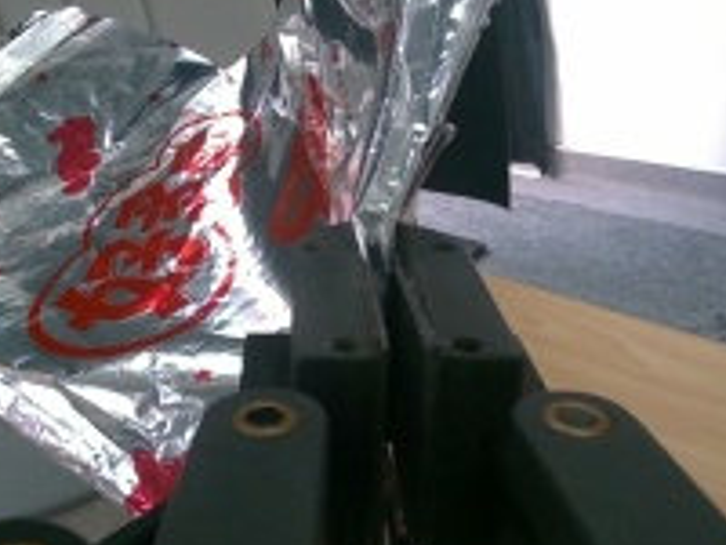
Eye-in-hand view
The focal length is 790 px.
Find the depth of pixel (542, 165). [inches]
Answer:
about 84.7 inches
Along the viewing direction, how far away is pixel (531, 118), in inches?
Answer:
about 81.5 inches
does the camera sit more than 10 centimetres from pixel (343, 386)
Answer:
no
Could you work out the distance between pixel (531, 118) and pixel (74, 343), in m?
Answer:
about 2.034 metres
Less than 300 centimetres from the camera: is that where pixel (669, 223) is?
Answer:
yes
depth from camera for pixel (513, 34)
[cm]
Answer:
about 193.4 centimetres
